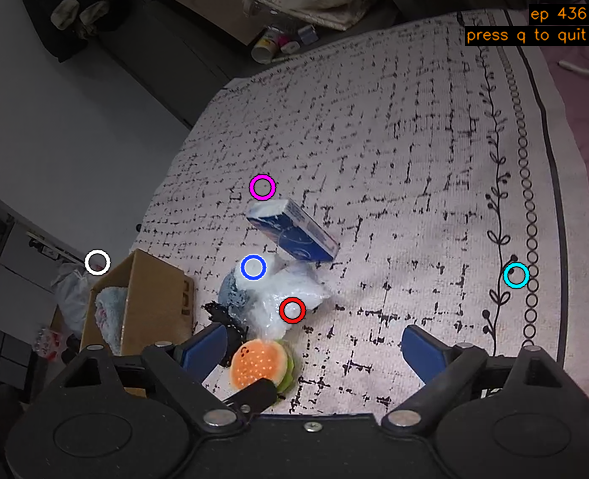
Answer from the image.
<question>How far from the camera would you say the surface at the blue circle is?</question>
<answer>The picture puts the surface at the blue circle at a depth of 0.302 metres.</answer>
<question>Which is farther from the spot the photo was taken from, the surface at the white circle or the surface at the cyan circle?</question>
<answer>In terms of distance to the camera, between the surface at the white circle and the surface at the cyan circle the larger belongs to the surface at the white circle.</answer>
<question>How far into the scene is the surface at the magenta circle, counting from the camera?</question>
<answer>The surface at the magenta circle is at a depth of 0.412 metres.</answer>
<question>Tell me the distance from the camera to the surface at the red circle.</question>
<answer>In this image, the depth of the surface at the red circle is roughly 0.238 metres.</answer>
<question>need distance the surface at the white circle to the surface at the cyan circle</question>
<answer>Measured point to point, the surface at the white circle and the surface at the cyan circle are 1.590 metres apart.</answer>
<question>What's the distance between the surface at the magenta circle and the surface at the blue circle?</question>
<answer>The distance of the surface at the magenta circle from the surface at the blue circle is about 0.146 metres.</answer>
